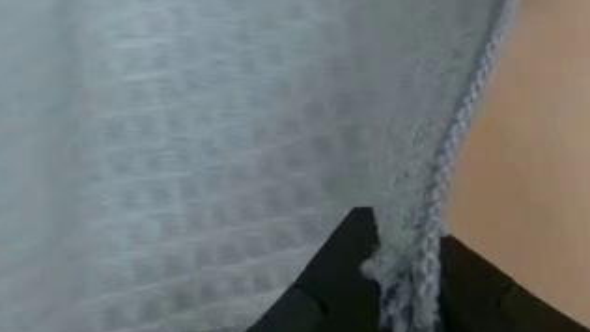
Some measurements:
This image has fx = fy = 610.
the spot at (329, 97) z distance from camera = 129 mm
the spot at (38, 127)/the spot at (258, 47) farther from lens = the spot at (38, 127)
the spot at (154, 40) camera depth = 144 mm
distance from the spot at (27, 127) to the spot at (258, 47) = 66 mm
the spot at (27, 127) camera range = 158 mm
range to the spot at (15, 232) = 158 mm
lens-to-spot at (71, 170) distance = 151 mm
